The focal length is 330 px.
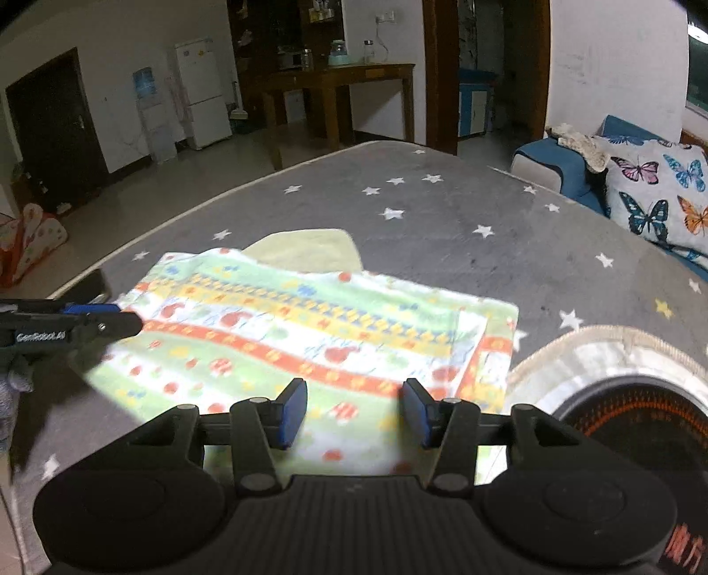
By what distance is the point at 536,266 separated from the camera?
0.267 metres

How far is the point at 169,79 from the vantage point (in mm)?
2777

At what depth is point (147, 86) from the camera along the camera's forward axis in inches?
105.02

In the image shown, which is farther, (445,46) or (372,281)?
(445,46)

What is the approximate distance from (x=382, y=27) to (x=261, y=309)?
2.524 m

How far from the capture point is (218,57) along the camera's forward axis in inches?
115.22

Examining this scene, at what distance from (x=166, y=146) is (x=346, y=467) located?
4344 millimetres

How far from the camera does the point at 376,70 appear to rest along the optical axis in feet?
5.552

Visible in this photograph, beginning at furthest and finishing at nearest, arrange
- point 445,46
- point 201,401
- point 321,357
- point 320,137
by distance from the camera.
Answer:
point 320,137 → point 445,46 → point 321,357 → point 201,401

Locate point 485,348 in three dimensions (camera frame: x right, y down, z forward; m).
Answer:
(0.081, 0.025, 0.190)

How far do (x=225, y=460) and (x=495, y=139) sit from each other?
3.421 metres

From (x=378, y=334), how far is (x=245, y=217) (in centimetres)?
25.6

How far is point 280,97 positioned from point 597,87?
11.399ft

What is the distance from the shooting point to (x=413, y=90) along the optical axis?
1.921 meters

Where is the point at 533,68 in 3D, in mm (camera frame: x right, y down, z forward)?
(1877, -2481, 2385)

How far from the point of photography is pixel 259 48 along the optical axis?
296.1 centimetres

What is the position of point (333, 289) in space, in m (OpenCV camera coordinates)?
(-0.014, -0.013, 0.233)

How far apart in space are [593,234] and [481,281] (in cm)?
18.9

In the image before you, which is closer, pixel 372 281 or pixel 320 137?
pixel 372 281

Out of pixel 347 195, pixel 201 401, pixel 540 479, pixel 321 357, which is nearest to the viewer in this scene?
pixel 540 479

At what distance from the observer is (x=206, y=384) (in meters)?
0.178

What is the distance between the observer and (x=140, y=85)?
8.577 feet

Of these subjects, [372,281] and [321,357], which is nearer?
[321,357]
